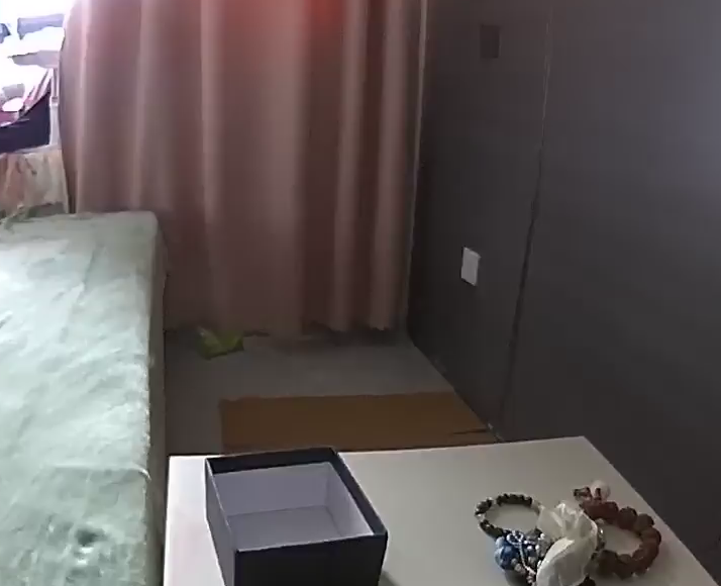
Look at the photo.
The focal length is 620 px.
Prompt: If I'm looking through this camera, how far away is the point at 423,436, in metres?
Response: I'd estimate 1.482 m.

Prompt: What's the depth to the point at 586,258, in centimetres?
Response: I'd say 117.2 cm.

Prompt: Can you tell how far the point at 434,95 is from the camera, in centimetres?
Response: The point at 434,95 sits about 183.8 cm away.

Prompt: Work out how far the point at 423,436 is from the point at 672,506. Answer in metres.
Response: Close to 0.697 m.

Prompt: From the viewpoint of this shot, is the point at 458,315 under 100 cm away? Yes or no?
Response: no

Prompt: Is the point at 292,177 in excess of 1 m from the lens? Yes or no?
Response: yes

